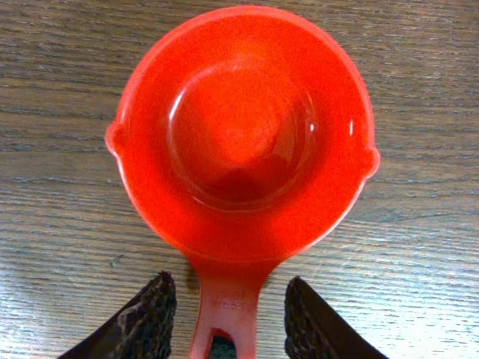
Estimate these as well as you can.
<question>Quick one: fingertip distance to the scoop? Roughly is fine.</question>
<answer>2 inches</answer>
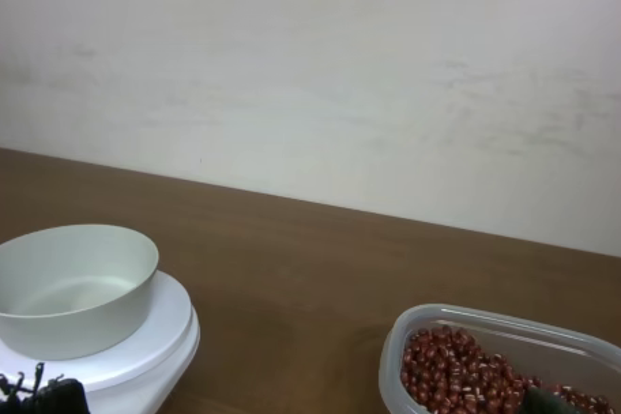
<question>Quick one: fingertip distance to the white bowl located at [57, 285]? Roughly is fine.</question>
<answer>13 inches</answer>
